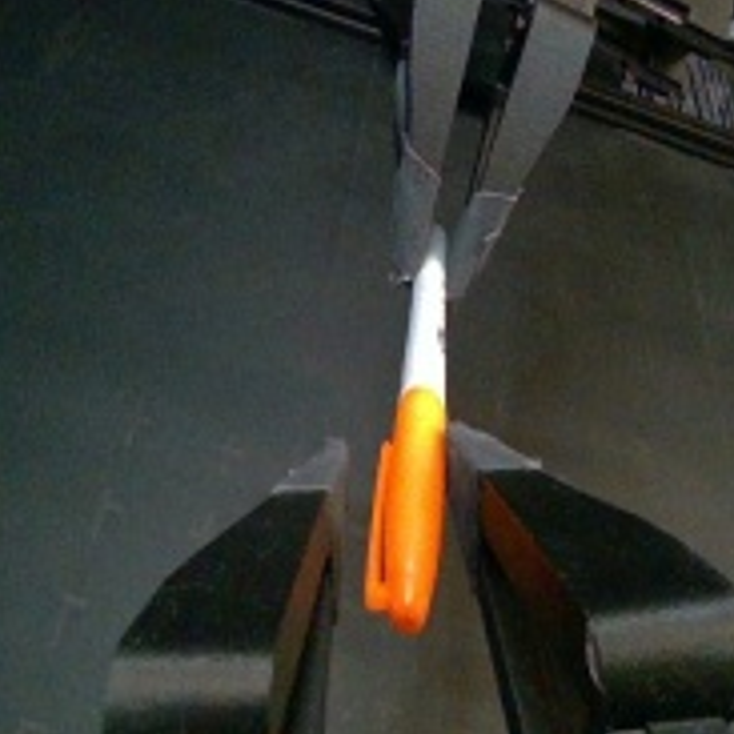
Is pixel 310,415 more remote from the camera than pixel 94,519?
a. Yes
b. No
a.
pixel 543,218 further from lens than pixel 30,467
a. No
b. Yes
b.
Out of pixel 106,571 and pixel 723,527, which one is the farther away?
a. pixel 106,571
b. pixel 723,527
b.
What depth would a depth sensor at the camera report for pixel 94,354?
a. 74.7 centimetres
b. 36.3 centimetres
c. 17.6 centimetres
b.
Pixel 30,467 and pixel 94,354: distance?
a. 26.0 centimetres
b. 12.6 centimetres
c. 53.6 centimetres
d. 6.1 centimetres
d.
